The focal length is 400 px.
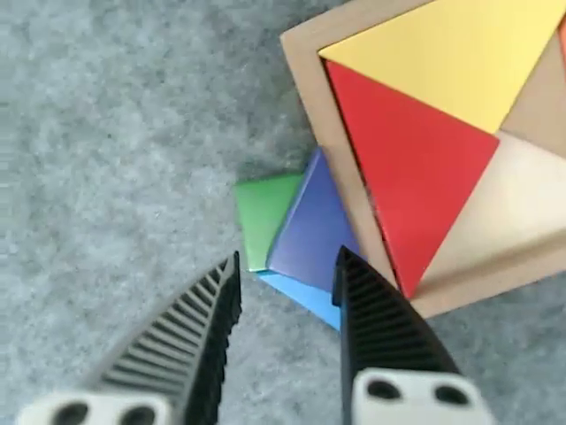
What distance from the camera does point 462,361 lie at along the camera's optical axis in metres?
0.172

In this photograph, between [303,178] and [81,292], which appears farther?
[81,292]

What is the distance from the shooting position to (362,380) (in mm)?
76

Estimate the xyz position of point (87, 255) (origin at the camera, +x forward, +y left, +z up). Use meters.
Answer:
(0.179, 0.082, -0.020)

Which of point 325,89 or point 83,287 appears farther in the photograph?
point 83,287

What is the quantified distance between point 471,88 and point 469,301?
79mm

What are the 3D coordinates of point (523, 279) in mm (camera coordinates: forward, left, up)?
(150, -93, -26)

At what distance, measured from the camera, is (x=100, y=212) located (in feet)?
0.571

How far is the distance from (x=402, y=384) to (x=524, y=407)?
0.157 meters

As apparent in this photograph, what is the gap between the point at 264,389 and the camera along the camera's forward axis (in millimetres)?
183

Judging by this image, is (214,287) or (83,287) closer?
(214,287)

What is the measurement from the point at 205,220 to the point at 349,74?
8.1 centimetres

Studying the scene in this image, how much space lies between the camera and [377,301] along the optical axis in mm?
105

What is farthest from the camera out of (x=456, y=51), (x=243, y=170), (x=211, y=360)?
(x=243, y=170)

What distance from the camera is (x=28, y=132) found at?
172 mm

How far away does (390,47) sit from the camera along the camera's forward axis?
13.3 cm

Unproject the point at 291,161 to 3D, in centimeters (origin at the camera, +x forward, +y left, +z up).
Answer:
(16.0, -0.7, 1.9)

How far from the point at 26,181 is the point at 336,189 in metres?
0.134

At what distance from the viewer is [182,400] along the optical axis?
76 millimetres

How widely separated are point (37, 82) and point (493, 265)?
0.643 feet

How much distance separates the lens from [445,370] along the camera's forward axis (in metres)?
0.082

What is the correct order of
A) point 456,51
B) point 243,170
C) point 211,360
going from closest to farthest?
1. point 211,360
2. point 456,51
3. point 243,170

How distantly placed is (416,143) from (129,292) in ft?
0.441
